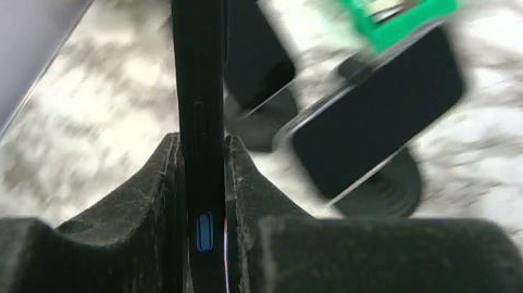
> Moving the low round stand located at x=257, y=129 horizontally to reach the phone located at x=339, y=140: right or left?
right
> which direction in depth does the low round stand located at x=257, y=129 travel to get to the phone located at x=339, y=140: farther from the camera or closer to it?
closer
